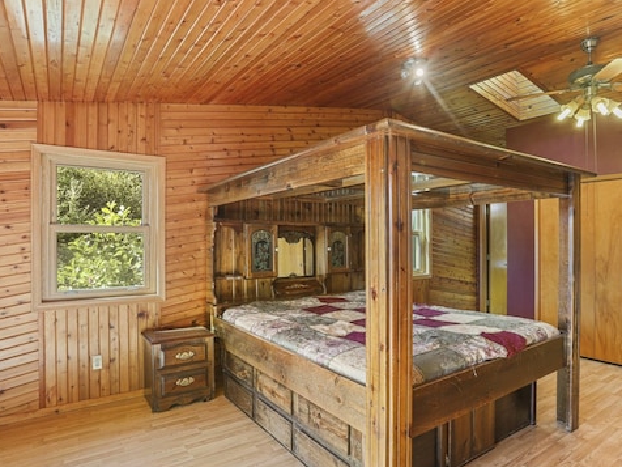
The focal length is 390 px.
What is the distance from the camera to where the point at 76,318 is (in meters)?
3.33

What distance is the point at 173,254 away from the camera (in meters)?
3.76

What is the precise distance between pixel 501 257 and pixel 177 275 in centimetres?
573

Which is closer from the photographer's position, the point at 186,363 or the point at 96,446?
the point at 96,446

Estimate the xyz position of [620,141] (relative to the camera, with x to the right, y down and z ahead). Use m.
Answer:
(3.43, -1.02, 4.21)

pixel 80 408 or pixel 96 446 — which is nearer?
pixel 96 446

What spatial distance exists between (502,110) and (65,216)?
5009 millimetres

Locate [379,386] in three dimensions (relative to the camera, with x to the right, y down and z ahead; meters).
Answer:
(0.31, 0.70, 1.75)

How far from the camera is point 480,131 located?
581 cm

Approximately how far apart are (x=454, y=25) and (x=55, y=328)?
384 cm

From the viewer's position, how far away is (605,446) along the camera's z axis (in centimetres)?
254

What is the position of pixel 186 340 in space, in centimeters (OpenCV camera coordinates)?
(-106, 92, 330)

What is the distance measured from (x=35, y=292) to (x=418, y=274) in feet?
16.0

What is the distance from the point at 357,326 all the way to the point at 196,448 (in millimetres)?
1381

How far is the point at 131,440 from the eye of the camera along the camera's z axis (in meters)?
2.76

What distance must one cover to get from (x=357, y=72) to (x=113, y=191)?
247cm

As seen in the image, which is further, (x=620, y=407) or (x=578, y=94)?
(x=578, y=94)

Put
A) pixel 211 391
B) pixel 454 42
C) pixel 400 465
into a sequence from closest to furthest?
pixel 400 465 → pixel 454 42 → pixel 211 391

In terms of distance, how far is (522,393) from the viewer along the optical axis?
9.27ft

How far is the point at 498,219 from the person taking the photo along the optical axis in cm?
703

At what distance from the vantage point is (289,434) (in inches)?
102

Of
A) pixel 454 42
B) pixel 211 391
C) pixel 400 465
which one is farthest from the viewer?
pixel 211 391

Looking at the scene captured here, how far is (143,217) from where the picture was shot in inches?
146
